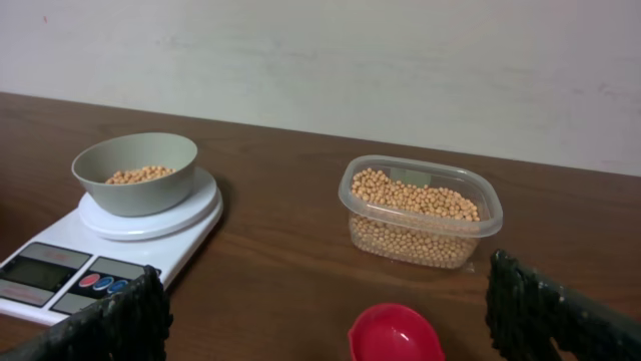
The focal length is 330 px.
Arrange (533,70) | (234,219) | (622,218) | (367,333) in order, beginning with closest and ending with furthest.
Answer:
(367,333) → (234,219) → (622,218) → (533,70)

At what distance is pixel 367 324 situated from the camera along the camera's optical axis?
251mm

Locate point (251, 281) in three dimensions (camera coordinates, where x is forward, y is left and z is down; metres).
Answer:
(0.314, 0.063, 0.099)

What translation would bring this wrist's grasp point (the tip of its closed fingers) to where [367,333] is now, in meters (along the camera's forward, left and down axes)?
(0.155, -0.039, 0.084)

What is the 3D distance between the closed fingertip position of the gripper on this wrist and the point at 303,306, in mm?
213

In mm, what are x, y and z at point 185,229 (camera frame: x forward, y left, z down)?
(335, 136, 52)

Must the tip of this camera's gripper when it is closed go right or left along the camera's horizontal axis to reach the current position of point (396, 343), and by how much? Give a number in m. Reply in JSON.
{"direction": "right", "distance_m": 0.061}

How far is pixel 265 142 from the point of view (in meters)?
0.59

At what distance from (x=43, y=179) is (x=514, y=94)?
0.72m

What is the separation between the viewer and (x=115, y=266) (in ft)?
0.96

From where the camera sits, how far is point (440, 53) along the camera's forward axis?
0.53 meters

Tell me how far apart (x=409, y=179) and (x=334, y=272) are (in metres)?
0.14

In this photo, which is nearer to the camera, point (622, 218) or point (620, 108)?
point (622, 218)

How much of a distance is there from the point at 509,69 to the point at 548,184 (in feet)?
0.63

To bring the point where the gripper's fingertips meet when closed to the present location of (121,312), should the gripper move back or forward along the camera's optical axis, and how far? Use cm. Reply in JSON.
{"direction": "back", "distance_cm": 1.7}

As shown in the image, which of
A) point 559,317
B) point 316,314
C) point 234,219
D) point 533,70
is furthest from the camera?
point 533,70

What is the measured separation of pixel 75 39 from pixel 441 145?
0.75 metres

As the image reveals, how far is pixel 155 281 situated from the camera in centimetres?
9.3

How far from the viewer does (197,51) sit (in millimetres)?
604

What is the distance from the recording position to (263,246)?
35.6cm

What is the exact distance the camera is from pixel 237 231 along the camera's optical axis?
376 mm

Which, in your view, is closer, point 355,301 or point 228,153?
point 355,301

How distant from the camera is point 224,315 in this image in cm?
28.0

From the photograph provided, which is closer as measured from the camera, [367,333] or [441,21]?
[367,333]

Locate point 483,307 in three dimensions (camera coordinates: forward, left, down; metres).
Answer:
(0.301, -0.155, 0.119)

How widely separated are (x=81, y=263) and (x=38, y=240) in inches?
2.50

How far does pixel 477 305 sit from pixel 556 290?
0.27m
